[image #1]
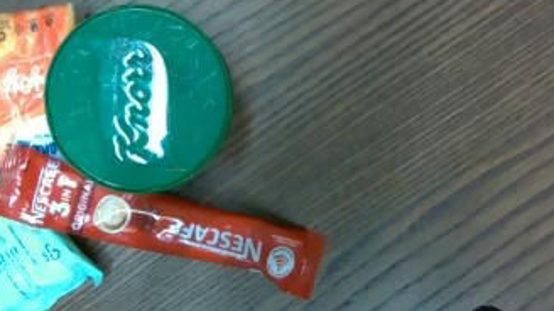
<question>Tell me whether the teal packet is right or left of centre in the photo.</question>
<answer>left</answer>
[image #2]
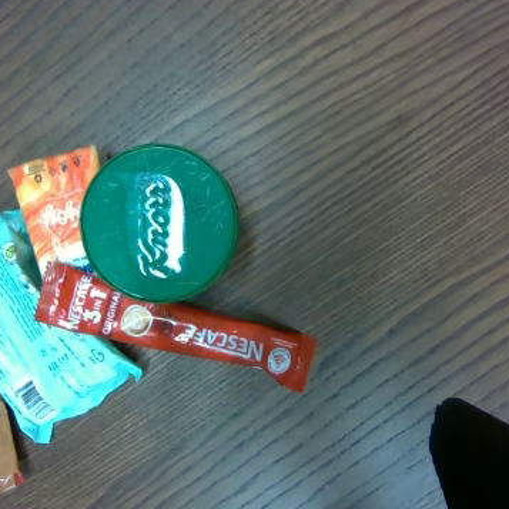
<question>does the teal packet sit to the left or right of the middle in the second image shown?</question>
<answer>left</answer>
